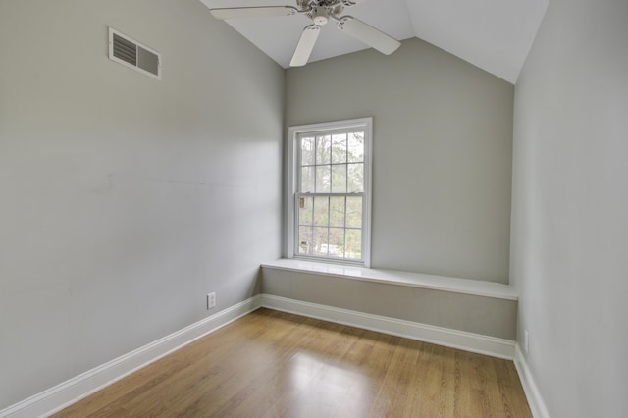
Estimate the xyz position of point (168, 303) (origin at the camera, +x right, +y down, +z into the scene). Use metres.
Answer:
(-1.15, 0.75, 2.23)

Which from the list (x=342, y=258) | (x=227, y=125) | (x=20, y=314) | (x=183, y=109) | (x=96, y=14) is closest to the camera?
(x=20, y=314)

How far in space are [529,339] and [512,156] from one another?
59.4 inches

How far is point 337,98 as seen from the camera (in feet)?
10.8

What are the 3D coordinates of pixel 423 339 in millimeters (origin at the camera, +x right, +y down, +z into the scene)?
(983, 1168, 2535)

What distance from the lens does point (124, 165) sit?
1918mm

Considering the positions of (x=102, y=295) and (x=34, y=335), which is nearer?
(x=34, y=335)

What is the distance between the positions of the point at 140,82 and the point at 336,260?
252 centimetres

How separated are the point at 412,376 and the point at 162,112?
2682 mm

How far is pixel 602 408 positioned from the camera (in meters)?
0.90

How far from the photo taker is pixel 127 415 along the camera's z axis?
1597 mm

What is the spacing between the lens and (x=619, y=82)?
2.79 feet

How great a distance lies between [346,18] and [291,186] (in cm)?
213

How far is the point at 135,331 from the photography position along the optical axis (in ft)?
6.60

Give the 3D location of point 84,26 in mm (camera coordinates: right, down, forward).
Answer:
(-1373, -1091, 1690)

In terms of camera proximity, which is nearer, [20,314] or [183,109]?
[20,314]

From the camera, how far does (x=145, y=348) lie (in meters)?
2.08

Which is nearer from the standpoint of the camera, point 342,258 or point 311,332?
point 311,332

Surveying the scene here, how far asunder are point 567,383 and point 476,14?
219cm

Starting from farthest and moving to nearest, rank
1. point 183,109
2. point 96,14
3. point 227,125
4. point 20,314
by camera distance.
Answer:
point 227,125, point 183,109, point 96,14, point 20,314

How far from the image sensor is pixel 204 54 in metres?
2.50

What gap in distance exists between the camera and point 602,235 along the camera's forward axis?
943 millimetres

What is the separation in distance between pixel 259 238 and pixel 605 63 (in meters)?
2.91
